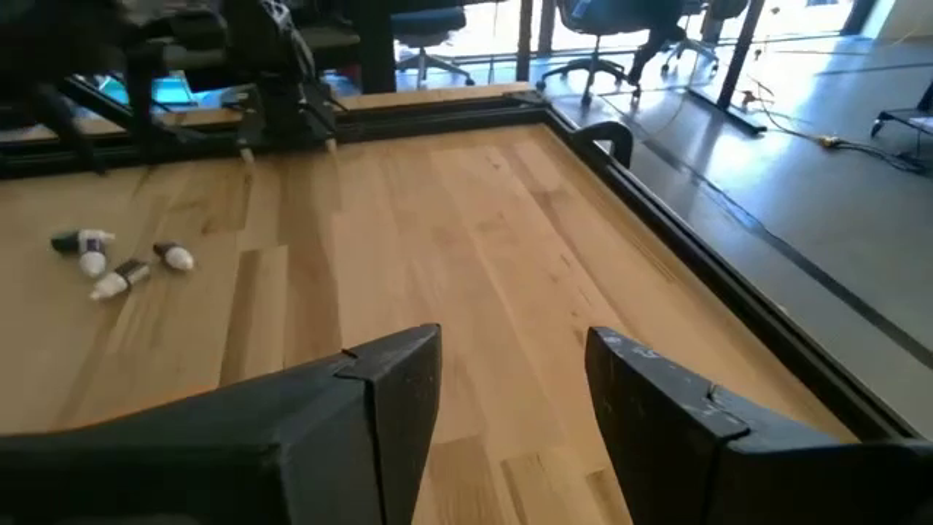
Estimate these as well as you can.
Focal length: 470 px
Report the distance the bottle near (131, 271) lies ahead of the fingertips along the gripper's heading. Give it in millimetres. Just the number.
287

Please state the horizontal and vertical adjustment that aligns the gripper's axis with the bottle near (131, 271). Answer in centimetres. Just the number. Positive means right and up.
-31.5, -9.7

